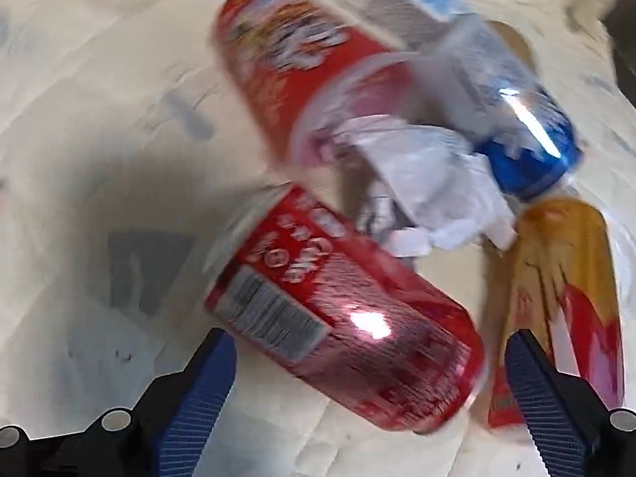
After mirroring the image left-to-right, which would appear higher, the blue can at <524, 131> or the orange-and-red bottle at <564, 288>?
[a] the blue can
[b] the orange-and-red bottle
Answer:
a
Suppose something hits the red snack tube on the side next to the blue can at <524, 131>. Does the red snack tube move left or right in the image?
[a] right
[b] left
Answer:
b
To push the red snack tube away from the blue can at <524, 131>, should I put my hand on the right or left side of the red snack tube, as seen from the camera?
[a] left
[b] right
Answer:
b
In a photo editor, should I drag the orange-and-red bottle at <564, 288> right or left to bring it horizontally closer to the red soda can at <347, 321>?
[a] left
[b] right
Answer:
a
Does the orange-and-red bottle at <564, 288> lie within pixel columns width / 2 to width?
[a] yes
[b] no
Answer:
a
Does the red soda can at <347, 321> fall short of being as far from the camera as the blue can at <524, 131>?
[a] yes
[b] no
Answer:
a
